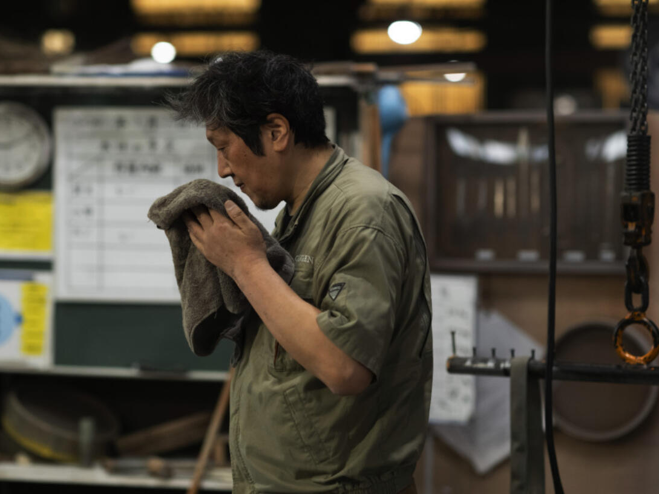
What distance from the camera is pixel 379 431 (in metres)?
1.68

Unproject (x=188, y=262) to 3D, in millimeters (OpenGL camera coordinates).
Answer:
(-324, -35, -1856)

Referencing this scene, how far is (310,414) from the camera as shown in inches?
65.2

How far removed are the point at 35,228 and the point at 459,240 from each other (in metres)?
2.01

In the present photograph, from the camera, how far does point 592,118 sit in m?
3.70

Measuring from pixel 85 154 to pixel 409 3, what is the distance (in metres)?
2.87

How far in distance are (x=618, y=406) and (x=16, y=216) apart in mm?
2937

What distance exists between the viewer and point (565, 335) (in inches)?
145

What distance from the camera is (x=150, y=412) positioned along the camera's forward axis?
13.5ft

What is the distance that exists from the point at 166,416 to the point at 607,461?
84.4 inches

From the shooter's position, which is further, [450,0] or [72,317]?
[450,0]

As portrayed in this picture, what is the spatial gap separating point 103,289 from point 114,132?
2.42 ft

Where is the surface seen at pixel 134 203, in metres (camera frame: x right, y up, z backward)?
(-0.91, 0.20, -3.76)

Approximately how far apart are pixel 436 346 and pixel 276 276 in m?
2.28

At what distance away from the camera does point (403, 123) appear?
381cm

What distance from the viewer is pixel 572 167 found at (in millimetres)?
3745

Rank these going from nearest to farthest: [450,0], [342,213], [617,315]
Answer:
[342,213] < [617,315] < [450,0]

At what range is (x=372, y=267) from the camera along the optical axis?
155 centimetres

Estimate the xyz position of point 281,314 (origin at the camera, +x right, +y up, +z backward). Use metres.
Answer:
(-0.09, -0.13, -1.56)

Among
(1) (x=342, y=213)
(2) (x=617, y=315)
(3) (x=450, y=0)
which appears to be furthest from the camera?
(3) (x=450, y=0)

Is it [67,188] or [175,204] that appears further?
[67,188]

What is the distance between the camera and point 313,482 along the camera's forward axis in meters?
1.66

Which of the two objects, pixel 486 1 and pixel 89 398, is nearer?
pixel 89 398
